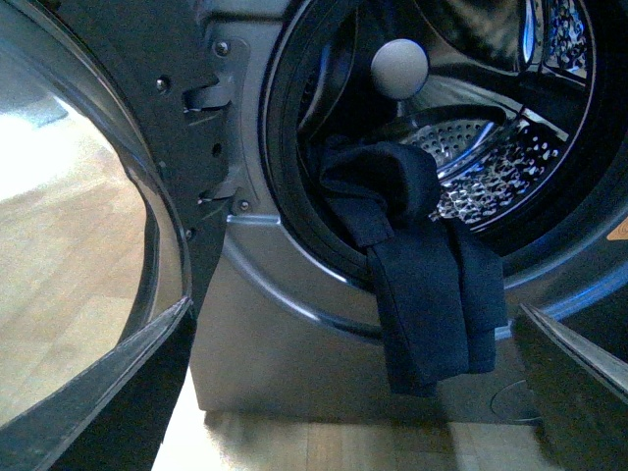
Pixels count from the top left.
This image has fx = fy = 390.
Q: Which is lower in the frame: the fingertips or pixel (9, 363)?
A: pixel (9, 363)
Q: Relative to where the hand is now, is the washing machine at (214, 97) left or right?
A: left
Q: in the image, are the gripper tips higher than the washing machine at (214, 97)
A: no
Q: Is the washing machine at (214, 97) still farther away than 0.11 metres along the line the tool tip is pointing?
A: yes
